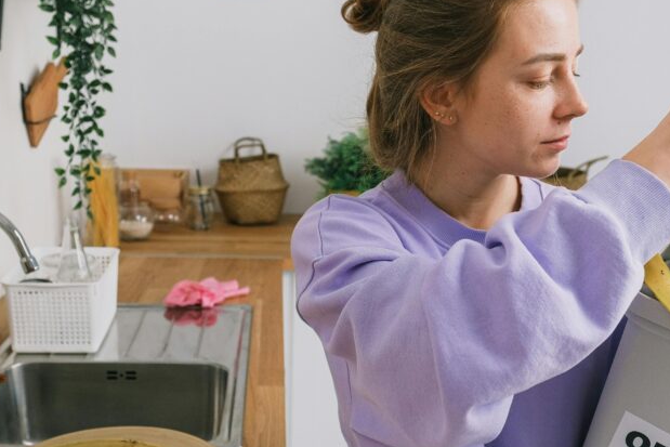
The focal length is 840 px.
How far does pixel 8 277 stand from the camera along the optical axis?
1.48 m

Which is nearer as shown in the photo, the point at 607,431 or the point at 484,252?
the point at 484,252

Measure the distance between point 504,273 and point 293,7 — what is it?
2.18 metres

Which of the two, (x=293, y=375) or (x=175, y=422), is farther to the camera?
(x=293, y=375)

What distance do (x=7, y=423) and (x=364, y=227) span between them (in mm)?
927

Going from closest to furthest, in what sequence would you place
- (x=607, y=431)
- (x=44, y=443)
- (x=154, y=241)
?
(x=607, y=431), (x=44, y=443), (x=154, y=241)

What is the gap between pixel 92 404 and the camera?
1.51 metres

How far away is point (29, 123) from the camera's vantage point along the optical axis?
76.5 inches

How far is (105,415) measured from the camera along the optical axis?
1524 millimetres

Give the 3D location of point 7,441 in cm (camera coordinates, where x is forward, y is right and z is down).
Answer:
(142, -57, 38)

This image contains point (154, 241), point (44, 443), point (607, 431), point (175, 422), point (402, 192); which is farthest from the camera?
point (154, 241)

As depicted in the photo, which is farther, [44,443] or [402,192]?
[44,443]

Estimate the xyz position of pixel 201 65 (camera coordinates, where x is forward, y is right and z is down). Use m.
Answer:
(2.64, -0.42, -0.49)

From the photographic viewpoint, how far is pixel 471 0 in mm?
824

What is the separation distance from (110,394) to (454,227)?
0.88 metres

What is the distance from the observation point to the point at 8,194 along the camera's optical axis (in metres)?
1.83

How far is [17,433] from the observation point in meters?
1.44

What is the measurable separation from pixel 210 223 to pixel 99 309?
1006 millimetres

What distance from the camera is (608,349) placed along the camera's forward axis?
2.73 feet

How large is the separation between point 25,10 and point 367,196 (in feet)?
4.37

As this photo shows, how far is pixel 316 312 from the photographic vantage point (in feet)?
2.46

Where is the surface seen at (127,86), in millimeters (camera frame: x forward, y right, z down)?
(2628, -650, -429)

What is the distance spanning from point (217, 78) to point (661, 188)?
7.04 ft
